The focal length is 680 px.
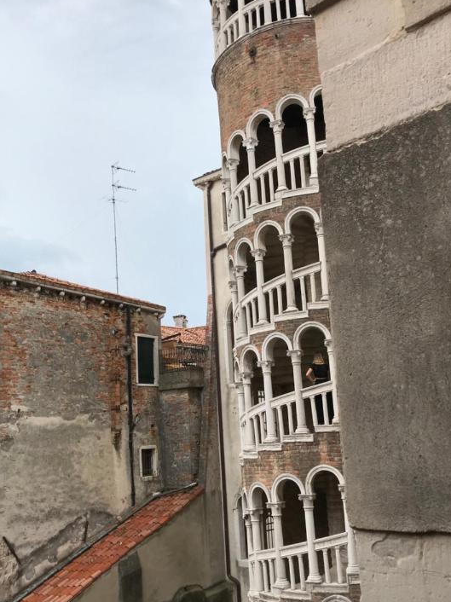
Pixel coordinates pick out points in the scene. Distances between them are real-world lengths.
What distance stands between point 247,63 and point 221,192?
525cm

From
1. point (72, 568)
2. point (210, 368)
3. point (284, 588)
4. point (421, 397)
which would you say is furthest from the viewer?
point (210, 368)

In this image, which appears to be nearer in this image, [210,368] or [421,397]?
[421,397]

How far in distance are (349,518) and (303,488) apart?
12179mm

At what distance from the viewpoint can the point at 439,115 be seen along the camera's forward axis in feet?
7.02

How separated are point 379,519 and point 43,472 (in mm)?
16977

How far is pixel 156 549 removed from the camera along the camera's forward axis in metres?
17.3

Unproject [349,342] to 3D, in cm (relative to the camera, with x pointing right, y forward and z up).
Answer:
(41, 225, -14)

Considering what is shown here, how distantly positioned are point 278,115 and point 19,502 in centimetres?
1140

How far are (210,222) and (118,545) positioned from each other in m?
9.80

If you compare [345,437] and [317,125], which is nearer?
[345,437]

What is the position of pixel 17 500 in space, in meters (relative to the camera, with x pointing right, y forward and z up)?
(-5.23, 17.12, -5.00)

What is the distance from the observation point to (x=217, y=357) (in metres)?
20.3

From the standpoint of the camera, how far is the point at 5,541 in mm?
16694

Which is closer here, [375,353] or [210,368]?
[375,353]

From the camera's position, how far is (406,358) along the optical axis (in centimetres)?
210

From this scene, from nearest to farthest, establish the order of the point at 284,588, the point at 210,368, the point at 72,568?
the point at 284,588, the point at 72,568, the point at 210,368

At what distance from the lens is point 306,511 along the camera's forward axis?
45.2 feet

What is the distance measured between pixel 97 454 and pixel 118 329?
3.77 meters

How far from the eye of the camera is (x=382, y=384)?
7.03ft

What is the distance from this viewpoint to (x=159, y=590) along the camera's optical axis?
17143 mm

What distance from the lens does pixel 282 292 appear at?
15.2 m

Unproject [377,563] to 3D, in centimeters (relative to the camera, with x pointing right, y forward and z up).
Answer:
(47, 214, -82)
